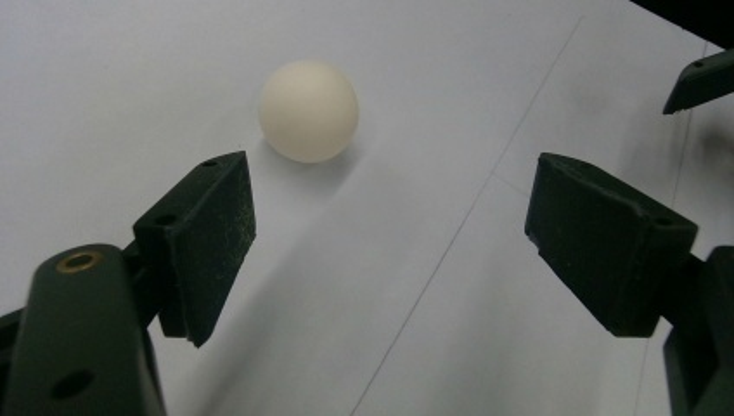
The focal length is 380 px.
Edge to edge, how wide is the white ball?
around 1.4 inches
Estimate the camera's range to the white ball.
around 5.3 inches
